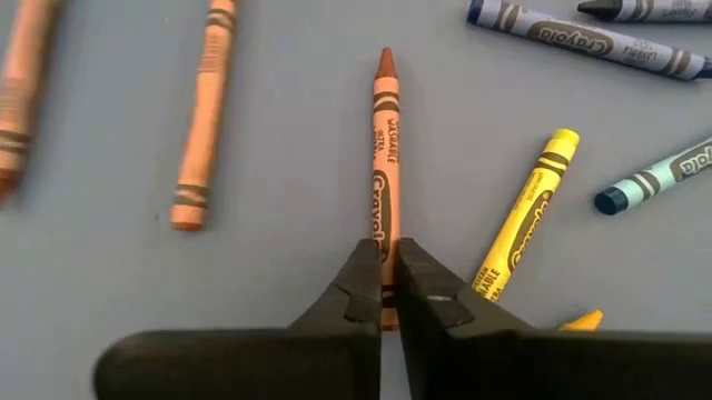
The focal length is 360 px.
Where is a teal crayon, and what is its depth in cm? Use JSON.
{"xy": [649, 182], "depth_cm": 11.5}
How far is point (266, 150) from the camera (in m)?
0.12
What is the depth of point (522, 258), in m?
0.11
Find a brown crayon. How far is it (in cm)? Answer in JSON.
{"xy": [23, 67], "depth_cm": 11.6}
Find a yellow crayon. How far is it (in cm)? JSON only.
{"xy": [520, 226], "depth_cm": 10.9}
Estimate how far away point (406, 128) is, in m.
0.12
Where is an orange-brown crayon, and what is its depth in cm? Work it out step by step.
Location: (386, 100)
Edge pixels: (386, 48), (386, 329)
Size in the image = 329 - 48 = 281 px
Real size ≈ 8.9 cm
Depth = focal length * real size / size in the image = 360 * 8.9 / 281 = 11.4 cm
